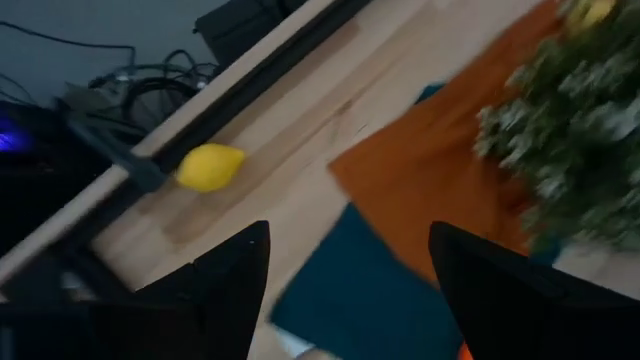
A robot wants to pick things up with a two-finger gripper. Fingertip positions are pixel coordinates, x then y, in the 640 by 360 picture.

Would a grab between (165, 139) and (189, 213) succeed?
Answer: No

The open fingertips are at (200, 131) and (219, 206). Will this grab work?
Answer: Yes

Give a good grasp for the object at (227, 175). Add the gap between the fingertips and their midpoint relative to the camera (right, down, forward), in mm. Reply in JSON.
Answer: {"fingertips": [[211, 201], [218, 134]], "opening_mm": 66, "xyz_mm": [-105, -15, 316]}

